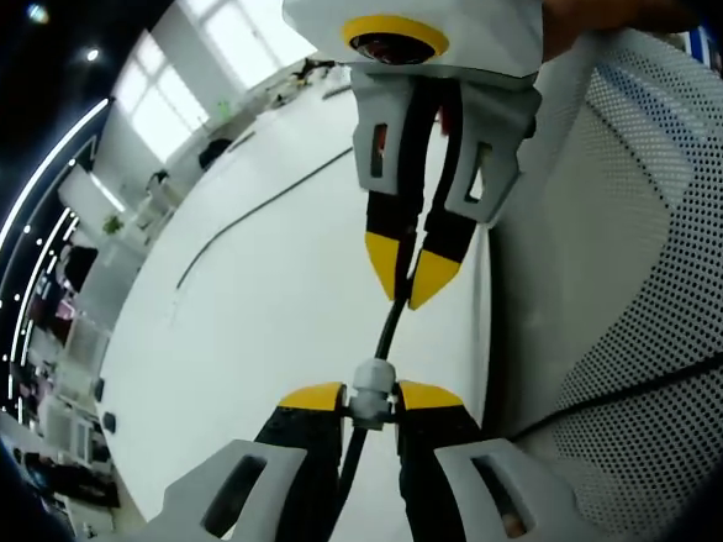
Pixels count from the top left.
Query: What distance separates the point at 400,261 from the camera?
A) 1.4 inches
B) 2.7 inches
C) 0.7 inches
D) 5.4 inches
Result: D)
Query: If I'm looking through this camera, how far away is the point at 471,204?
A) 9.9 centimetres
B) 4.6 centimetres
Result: A)
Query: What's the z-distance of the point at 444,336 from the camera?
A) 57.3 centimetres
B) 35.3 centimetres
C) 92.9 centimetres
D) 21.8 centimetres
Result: D)
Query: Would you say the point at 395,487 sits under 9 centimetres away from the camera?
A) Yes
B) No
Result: B)
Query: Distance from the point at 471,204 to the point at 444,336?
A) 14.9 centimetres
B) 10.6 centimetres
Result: A)
